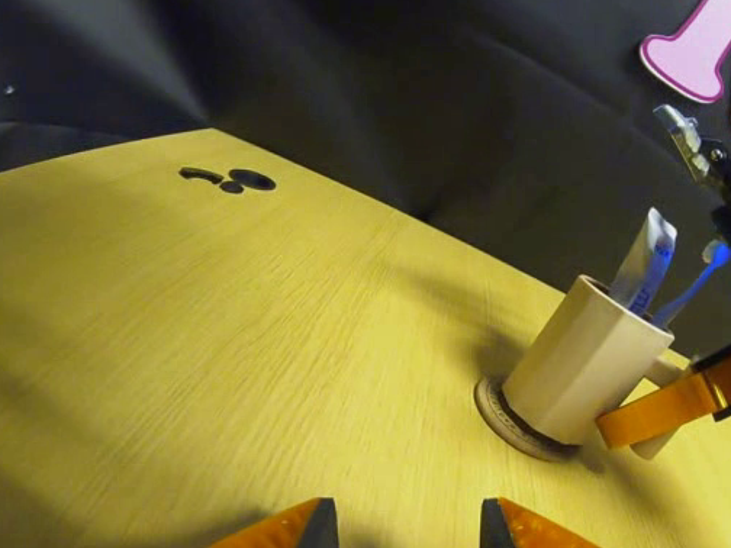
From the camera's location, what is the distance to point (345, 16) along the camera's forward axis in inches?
18.25

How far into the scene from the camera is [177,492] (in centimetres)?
15.0

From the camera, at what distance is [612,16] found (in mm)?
383

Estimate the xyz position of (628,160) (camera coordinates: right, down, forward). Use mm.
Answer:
(306, -160, 471)

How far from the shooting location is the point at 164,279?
0.270 meters

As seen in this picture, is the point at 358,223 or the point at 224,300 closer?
the point at 224,300

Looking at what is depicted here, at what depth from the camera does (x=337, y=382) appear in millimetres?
255

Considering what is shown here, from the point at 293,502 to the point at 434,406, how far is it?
0.411 feet

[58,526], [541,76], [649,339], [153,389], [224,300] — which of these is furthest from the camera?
[541,76]

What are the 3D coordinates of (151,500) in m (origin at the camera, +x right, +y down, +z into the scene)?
(-0.083, 0.093, 0.141)

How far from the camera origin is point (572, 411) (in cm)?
25.1

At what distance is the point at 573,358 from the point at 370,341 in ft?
0.435

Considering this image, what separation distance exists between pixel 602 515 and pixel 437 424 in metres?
0.127

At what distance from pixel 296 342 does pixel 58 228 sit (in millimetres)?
184

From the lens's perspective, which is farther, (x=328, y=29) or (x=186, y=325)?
(x=328, y=29)

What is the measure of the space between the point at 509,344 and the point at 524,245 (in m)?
0.234

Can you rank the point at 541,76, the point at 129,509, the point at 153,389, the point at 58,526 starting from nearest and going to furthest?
the point at 58,526 < the point at 129,509 < the point at 153,389 < the point at 541,76

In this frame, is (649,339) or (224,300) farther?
(224,300)

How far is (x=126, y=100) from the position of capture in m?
0.522

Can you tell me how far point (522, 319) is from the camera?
46.1 cm

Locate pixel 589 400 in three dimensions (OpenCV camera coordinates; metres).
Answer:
(0.134, 0.086, 0.246)

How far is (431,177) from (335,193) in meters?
0.121

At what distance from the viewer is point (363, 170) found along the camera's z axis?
584 millimetres
